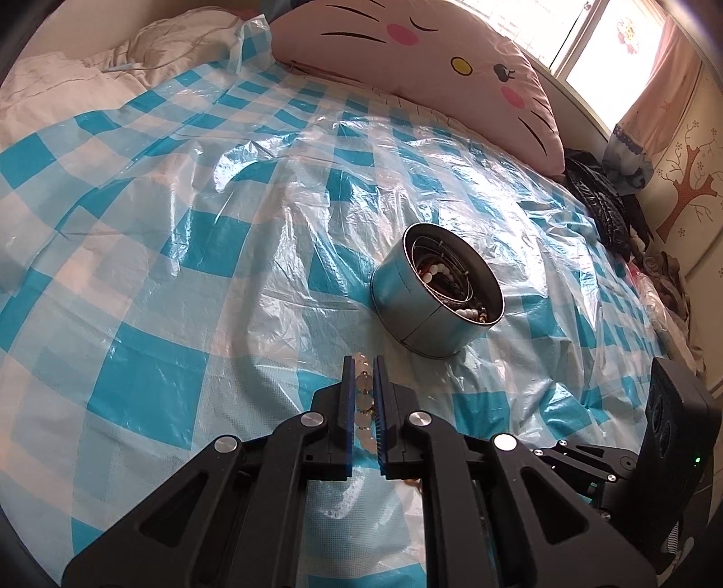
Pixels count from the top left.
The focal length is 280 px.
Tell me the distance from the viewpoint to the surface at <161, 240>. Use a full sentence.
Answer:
The estimated depth of the surface at <161, 240> from the camera is 6 inches.
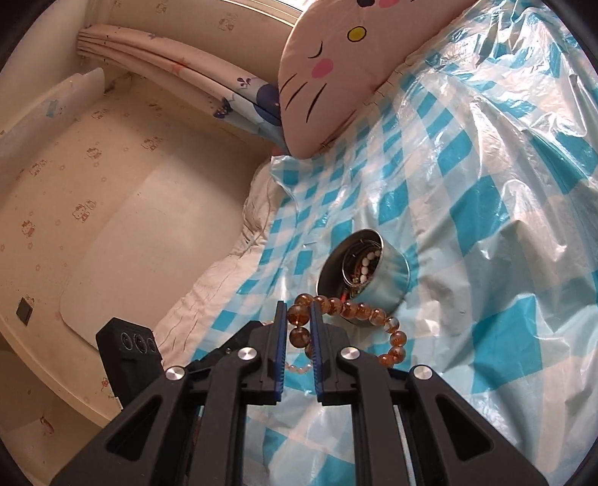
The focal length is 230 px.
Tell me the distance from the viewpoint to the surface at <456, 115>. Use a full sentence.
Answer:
The estimated depth of the surface at <456, 115> from the camera is 9 inches.
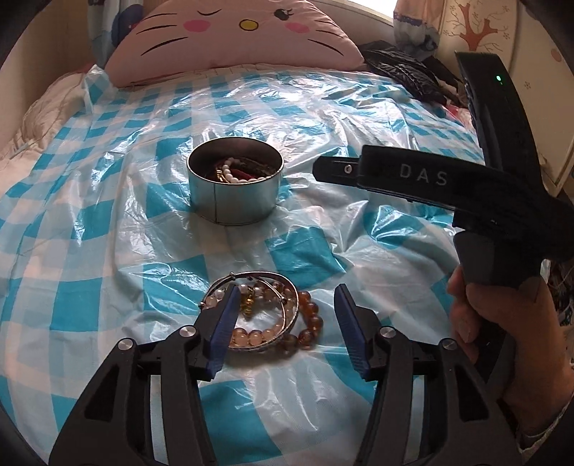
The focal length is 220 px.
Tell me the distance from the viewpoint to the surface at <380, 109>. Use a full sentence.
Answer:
The estimated depth of the surface at <380, 109> from the camera is 18 inches.
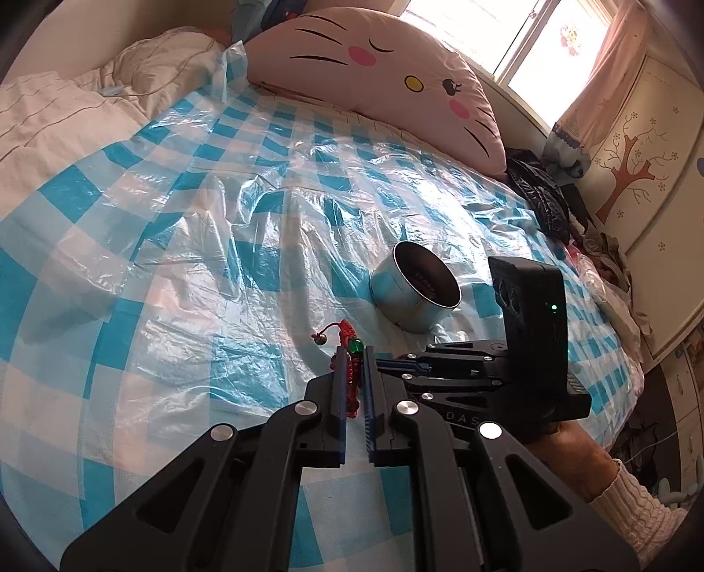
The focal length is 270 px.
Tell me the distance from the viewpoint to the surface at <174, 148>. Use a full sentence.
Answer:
The estimated depth of the surface at <174, 148> from the camera is 11 inches.
